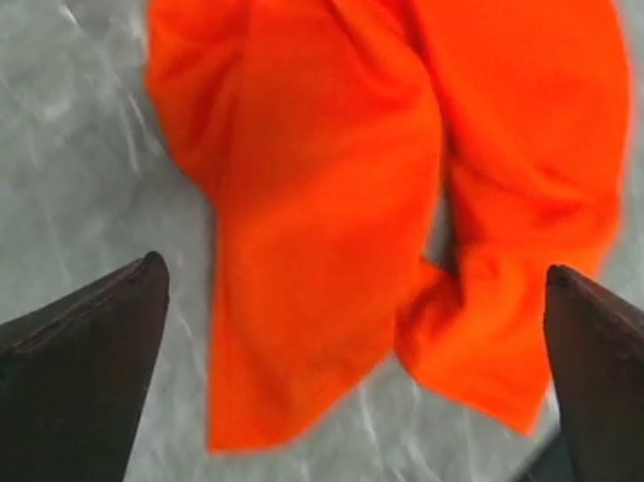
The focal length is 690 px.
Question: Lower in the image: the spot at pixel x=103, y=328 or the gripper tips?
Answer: The spot at pixel x=103, y=328.

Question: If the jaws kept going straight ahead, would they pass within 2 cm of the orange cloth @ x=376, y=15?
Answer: No.

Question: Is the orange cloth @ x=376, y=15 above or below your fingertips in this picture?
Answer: Above.

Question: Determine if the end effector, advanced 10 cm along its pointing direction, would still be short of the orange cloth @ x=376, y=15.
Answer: Yes.

